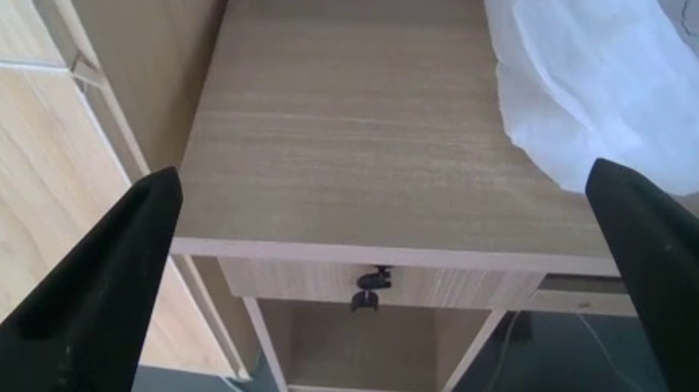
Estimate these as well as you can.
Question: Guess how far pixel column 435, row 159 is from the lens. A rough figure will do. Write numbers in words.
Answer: eighteen inches

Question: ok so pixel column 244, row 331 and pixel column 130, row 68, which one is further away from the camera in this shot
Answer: pixel column 244, row 331

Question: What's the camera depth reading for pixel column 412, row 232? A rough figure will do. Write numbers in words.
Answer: sixteen inches

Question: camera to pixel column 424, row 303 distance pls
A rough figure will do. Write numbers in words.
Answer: twenty inches

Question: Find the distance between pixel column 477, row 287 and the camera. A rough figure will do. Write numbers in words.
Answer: nineteen inches

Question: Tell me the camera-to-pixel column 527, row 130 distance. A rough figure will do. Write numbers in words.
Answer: seventeen inches

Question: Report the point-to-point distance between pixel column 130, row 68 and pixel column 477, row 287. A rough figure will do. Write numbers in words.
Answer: fourteen inches

